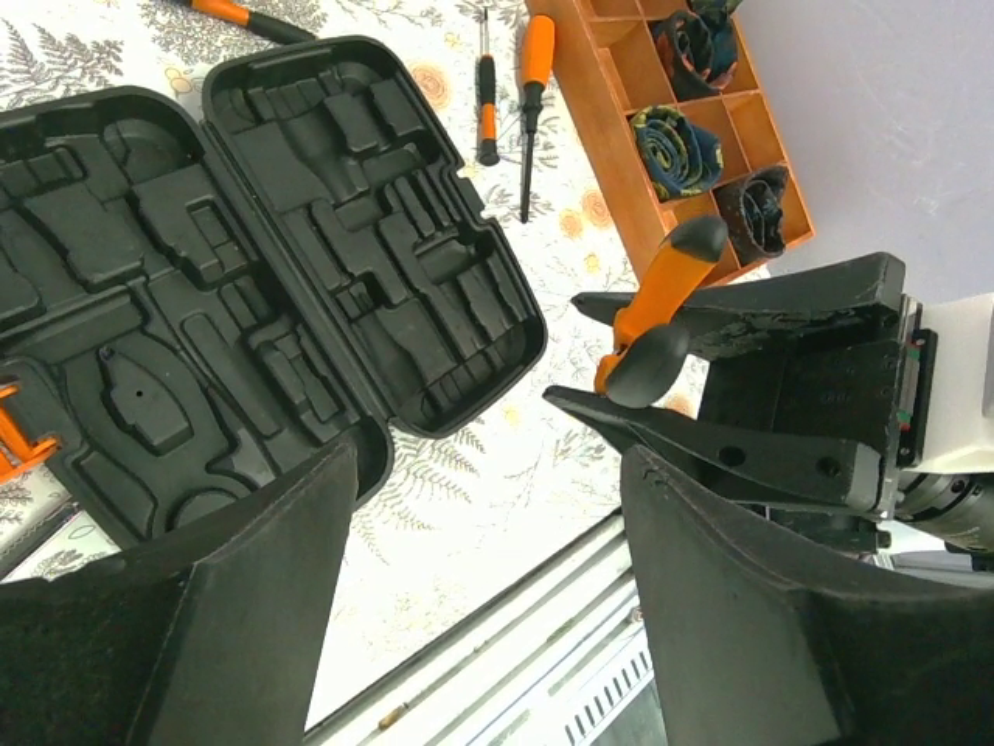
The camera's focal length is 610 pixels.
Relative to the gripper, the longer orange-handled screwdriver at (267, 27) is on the left.
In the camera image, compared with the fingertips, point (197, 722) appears lower.
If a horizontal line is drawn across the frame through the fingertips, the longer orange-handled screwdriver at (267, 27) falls above it.
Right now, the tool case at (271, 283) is 24.6 centimeters from the gripper tips.
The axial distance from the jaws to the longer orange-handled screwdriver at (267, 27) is 33.7 centimeters.
